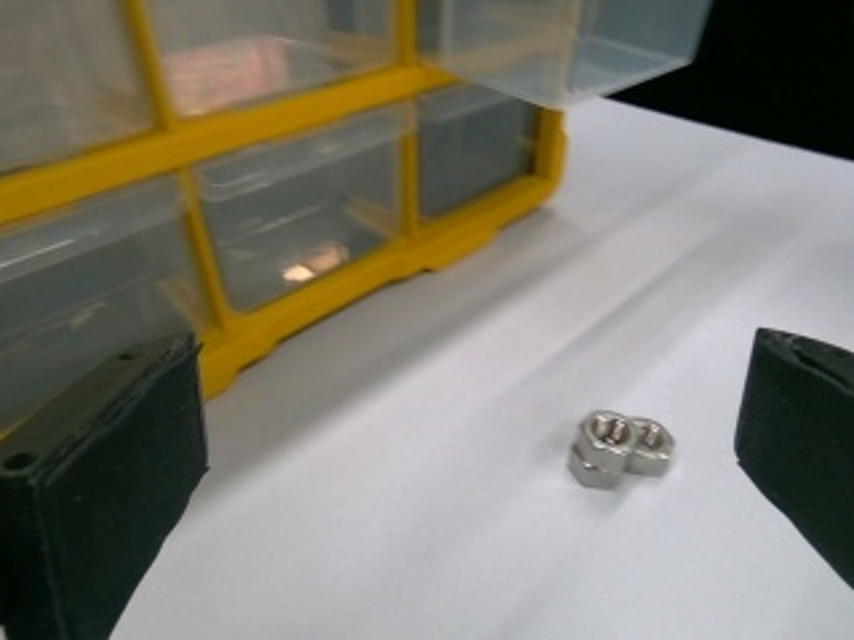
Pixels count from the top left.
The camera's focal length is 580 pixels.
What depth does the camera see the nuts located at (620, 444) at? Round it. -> About 23 centimeters
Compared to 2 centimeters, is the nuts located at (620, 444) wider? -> Yes
